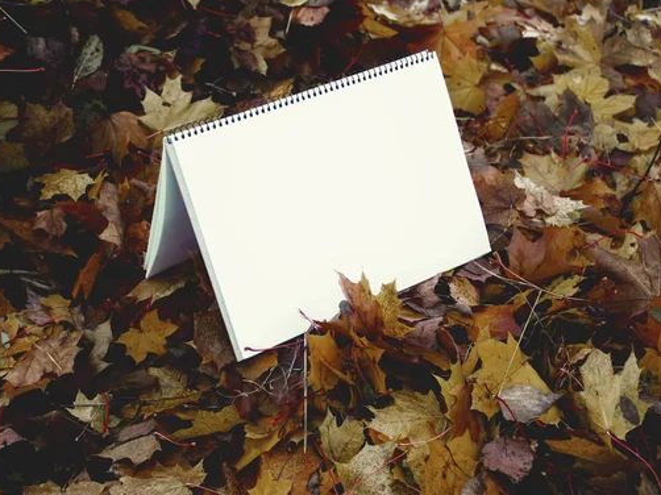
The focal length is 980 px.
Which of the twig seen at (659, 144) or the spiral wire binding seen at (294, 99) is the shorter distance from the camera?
the spiral wire binding
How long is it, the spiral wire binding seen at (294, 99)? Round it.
27 centimetres
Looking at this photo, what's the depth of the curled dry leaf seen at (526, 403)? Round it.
96 centimetres
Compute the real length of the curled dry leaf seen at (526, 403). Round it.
6 centimetres
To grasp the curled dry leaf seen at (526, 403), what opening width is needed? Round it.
4 centimetres
